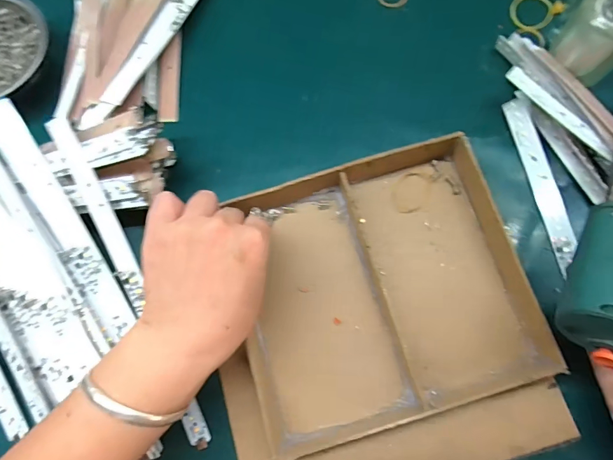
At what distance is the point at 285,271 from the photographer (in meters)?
0.324

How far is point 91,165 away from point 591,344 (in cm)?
37.4

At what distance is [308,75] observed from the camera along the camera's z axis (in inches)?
15.40

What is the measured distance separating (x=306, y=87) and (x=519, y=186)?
227 mm

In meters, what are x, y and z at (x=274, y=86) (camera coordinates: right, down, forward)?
(-0.032, -0.149, 0.392)

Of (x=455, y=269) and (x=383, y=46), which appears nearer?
(x=455, y=269)

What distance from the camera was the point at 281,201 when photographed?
326 mm

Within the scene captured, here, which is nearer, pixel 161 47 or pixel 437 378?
pixel 437 378

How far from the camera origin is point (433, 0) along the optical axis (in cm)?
39.1

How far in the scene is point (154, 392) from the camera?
21.5 centimetres

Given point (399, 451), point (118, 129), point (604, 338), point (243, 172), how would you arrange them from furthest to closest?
point (243, 172) → point (118, 129) → point (399, 451) → point (604, 338)

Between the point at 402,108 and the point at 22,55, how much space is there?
0.383m

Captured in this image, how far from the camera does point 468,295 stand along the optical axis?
12.02 inches

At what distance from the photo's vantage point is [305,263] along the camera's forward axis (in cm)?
32.6

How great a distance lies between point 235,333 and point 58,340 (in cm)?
16.4

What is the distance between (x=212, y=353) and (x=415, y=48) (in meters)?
0.354

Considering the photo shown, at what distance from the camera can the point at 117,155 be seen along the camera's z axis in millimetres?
305

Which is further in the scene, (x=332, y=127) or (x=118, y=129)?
(x=332, y=127)

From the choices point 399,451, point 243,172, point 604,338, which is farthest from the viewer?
point 243,172

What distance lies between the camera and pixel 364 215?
33.0 cm

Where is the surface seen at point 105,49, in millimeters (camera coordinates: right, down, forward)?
(-194, -174, 375)

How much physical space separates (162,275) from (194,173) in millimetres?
154

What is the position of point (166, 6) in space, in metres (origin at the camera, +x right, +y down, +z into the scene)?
(-0.141, -0.227, 0.394)
